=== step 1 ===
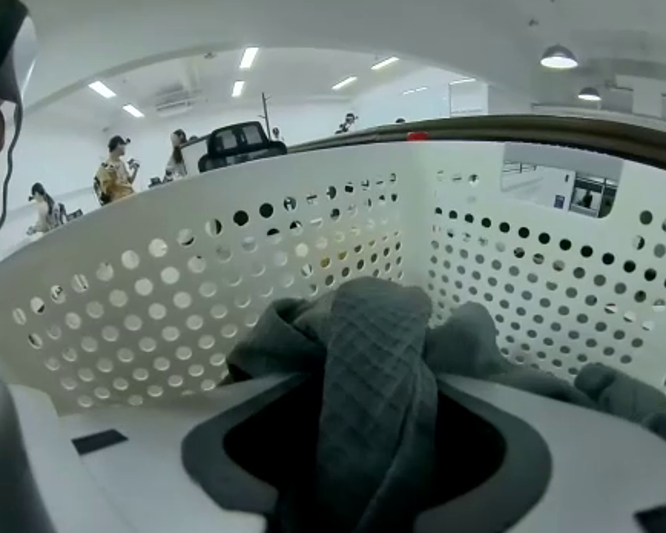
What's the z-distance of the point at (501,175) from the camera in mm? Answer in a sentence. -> It's roughly 140 mm from the lens.
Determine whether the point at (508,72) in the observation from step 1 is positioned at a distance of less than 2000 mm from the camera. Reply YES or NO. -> NO
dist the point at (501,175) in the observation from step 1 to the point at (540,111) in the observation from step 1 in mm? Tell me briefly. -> Estimated: 7576 mm.
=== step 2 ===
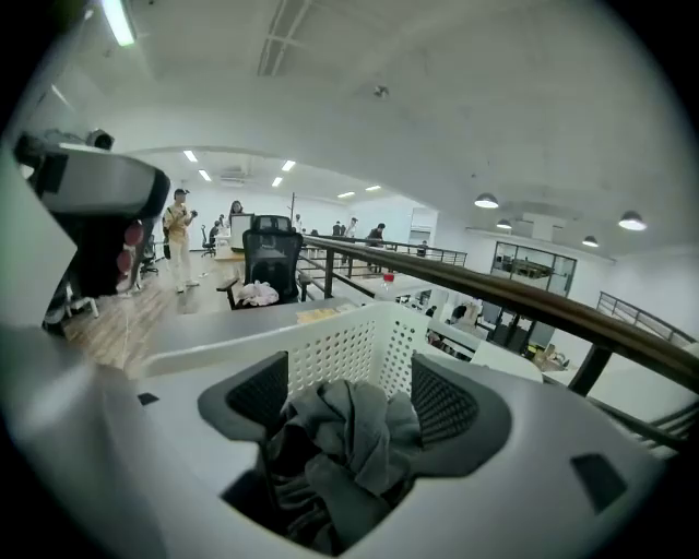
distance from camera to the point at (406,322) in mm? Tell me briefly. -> 273 mm from the camera.
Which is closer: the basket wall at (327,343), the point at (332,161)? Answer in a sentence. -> The basket wall at (327,343) is closer to the camera.
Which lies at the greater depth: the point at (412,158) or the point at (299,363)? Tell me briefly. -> The point at (412,158), by depth.
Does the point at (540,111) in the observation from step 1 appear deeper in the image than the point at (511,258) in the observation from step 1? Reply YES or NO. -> YES
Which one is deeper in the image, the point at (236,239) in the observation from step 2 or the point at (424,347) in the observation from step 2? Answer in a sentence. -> The point at (236,239) in the observation from step 2 is farther.
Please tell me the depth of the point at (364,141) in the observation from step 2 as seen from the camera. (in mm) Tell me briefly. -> Estimated at 2385 mm.
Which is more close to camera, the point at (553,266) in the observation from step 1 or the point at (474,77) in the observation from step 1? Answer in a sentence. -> It's the point at (553,266) in the observation from step 1.
